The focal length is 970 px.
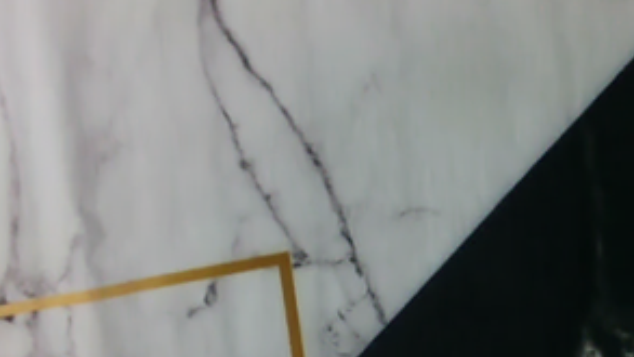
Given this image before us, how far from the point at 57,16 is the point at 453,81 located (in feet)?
0.548

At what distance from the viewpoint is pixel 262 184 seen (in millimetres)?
423

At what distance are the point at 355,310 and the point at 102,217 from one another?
11.5 centimetres

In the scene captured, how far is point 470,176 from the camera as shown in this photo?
16.29 inches

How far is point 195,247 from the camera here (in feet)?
1.401

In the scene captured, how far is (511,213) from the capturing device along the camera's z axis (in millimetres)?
412

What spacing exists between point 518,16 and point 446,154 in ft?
0.214

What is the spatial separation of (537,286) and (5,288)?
0.748 ft

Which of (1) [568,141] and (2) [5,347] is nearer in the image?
(1) [568,141]

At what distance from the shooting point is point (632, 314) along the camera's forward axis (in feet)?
1.339

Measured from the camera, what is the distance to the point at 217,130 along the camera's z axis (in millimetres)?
424

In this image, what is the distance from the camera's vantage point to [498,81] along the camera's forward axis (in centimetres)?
41.1

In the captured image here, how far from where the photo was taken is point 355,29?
0.417 metres

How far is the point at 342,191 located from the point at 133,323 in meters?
0.107

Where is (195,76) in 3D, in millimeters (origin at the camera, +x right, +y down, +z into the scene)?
(-50, -43, 424)

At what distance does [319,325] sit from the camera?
1.388ft

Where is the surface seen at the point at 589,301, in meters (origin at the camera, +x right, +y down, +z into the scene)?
(0.117, 0.053, 0.410)

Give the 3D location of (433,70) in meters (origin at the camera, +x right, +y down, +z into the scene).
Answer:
(0.049, -0.046, 0.414)

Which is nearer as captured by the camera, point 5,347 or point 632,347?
point 632,347

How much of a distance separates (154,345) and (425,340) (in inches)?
4.60
